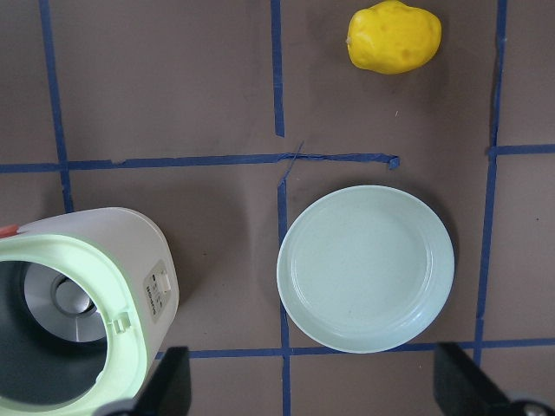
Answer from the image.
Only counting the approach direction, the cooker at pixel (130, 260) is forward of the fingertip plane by 7.0 inches.
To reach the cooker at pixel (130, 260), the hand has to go left.
